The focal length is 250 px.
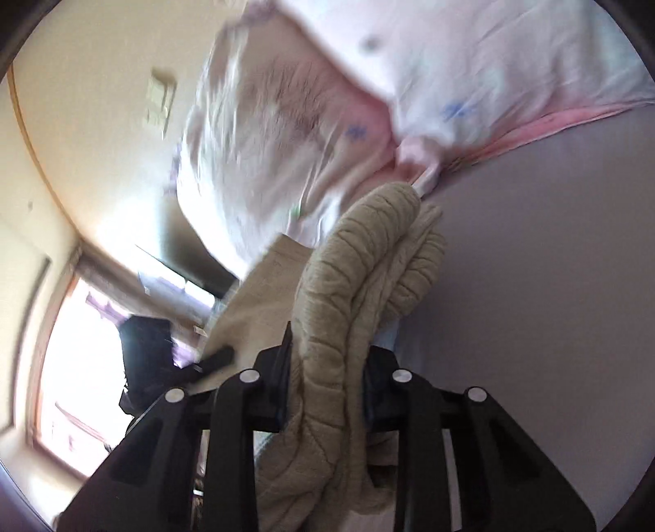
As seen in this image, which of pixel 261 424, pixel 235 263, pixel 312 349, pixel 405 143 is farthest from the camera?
pixel 235 263

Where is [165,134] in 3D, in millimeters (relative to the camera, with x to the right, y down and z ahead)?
(-395, -328, 458)

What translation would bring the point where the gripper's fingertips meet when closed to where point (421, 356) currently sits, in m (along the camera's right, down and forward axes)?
(0.067, 0.027, 0.035)

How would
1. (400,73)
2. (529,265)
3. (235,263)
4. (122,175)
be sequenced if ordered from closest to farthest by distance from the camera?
(529,265), (400,73), (235,263), (122,175)

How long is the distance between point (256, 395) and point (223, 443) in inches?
0.95

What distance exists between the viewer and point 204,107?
259 millimetres

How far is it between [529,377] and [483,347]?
0.039 metres

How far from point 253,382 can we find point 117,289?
142.08 inches

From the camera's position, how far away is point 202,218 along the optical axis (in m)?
0.453

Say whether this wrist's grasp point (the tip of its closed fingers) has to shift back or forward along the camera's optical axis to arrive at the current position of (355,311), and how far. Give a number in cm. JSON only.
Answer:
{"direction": "back", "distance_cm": 3.3}

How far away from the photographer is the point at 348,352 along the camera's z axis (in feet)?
0.296

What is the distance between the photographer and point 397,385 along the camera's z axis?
0.241 ft

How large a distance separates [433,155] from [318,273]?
0.198m

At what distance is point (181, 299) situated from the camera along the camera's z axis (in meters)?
2.693

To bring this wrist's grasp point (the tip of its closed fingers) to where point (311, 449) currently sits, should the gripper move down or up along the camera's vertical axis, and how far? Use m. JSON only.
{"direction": "down", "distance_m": 0.027}

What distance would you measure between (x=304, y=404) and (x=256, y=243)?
1.162 ft

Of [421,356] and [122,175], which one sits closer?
[421,356]

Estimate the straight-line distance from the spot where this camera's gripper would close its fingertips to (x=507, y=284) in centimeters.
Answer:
12.1

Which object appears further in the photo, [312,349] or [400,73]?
[400,73]

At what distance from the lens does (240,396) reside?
66 mm

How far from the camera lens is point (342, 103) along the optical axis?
0.230 meters

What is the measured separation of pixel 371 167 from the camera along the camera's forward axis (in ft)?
0.864

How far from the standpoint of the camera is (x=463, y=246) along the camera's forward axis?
17.9 centimetres

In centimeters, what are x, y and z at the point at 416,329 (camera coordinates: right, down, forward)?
(6.9, 4.7, 18.1)

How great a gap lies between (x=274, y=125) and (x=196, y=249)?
82.5cm

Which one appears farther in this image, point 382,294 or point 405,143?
point 405,143

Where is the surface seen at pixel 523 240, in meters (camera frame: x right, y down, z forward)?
(0.139, -0.019, 0.136)
